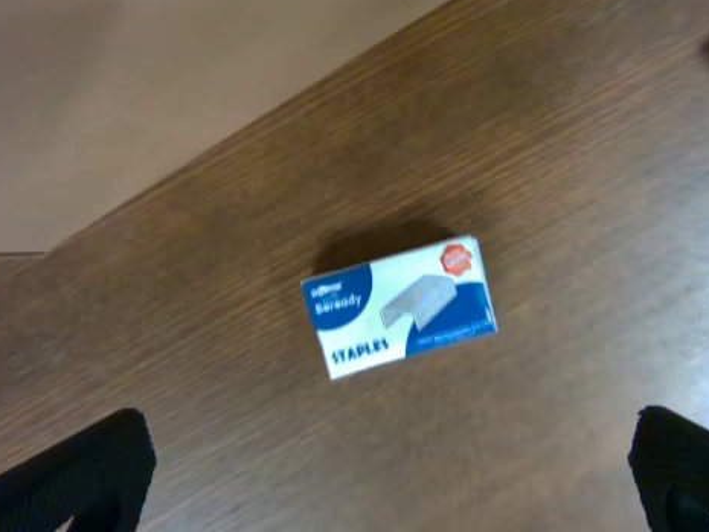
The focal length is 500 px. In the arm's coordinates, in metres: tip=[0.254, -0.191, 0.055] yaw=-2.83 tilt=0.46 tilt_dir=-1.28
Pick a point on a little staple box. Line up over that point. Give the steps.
Little staple box: at (401, 307)
Going straight down, the gripper lands at: (392, 362)
Error right in the image ≈ 0.002 m
Error up in the image ≈ 0.019 m
Image right, in the arm's axes = (cos(yaw), sin(yaw)) = (cos(-2.83), sin(-2.83)) = (-0.952, -0.307)
Image up, in the arm's axes = (-sin(yaw), cos(yaw)) = (0.307, -0.952)
Move = error right · image right + error up · image up = 0.002 · (-0.952, -0.307) + 0.019 · (0.307, -0.952) = (0.004, -0.019) m
Goal = tip + move = (0.254, -0.191) + (0.004, -0.019) = (0.258, -0.210) m
Distance to move = √(0.004² + (-0.019)²) = 0.019 m
Lined up before the move (within 0.02 m)? 0.019 < 0.02, so yes
